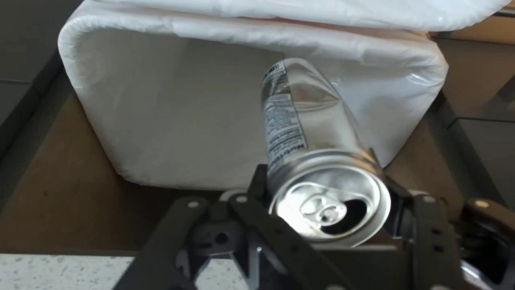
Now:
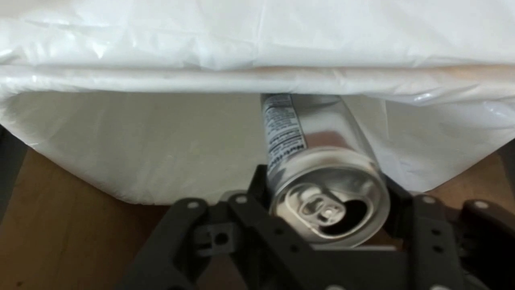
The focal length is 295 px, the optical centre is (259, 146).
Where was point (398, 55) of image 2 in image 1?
[341, 16]
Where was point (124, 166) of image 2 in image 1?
[134, 136]
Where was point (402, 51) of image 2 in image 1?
[343, 13]
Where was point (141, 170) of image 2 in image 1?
[146, 144]
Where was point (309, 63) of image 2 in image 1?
[288, 17]
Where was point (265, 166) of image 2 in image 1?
on the gripper
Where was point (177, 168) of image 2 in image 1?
[176, 146]
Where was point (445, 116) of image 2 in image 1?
[383, 91]
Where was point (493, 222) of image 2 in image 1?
on the gripper
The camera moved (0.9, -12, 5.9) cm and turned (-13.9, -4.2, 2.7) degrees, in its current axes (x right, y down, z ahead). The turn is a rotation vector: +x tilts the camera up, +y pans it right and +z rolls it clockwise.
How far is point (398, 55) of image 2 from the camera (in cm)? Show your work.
In image 1: (341, 16)
Lens distortion: small
Without the rotation = (341, 16) rotated by (13.9, 4.2, -2.7) degrees = (371, -92)
Shift in y = -92 − 55 = -147 px
Pixels from centre = -92 − 146 = -238 px
Depth = (focal length × move down − pixels from centre × move ahead) ÷ shift = (295 × (-12) − (-238) × 5.9) ÷ (-147) = (-3540 − (-1404.2)) ÷ (-147) = -2135.8 ÷ (-147) = 14.5 cm
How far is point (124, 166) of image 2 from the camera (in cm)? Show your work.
In image 1: (134, 136)
Lens distortion: small
Without the rotation = (134, 136) rotated by (13.9, 4.2, -2.7) degrees = (153, 69)
Shift in y = 69 − 166 = -97 px
Pixels from centre = 69 − 146 = -77 px
Depth = (focal length × move down − pixels from centre × move ahead) ÷ shift = (295 × (-12) − (-77) × 5.9) ÷ (-97) = (-3540 − (-454.3)) ÷ (-97) = -3085.7 ÷ (-97) = 31.8 cm
